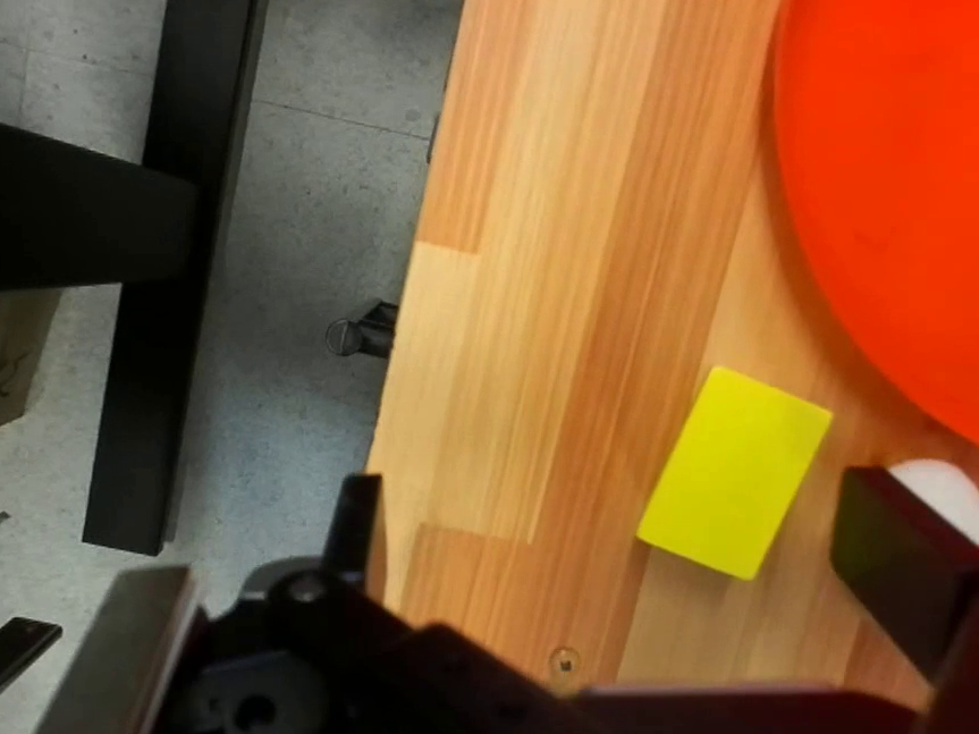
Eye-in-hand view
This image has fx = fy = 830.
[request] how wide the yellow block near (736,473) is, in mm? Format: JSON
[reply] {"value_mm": 28}
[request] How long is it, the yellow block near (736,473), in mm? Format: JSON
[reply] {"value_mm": 41}
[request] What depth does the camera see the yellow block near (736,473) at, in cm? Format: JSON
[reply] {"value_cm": 17.5}
